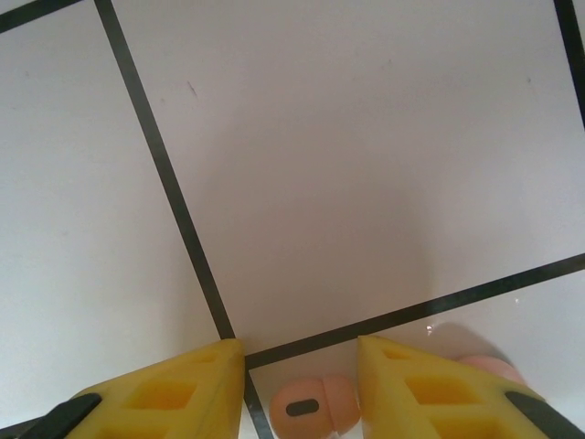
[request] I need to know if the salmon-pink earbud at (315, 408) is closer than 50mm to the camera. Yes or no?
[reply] No
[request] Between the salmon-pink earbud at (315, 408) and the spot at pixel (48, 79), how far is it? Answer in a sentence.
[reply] The distance separating the spot at pixel (48, 79) and the salmon-pink earbud at (315, 408) is roughly 102mm.
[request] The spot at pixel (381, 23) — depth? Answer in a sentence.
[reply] From where the picture was taken, the spot at pixel (381, 23) is about 83mm away.
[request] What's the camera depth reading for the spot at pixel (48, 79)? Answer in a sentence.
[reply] In this image, the depth of the spot at pixel (48, 79) is roughly 88mm.
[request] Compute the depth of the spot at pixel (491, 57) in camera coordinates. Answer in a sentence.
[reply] The camera's distance to the spot at pixel (491, 57) comes out to 83mm.
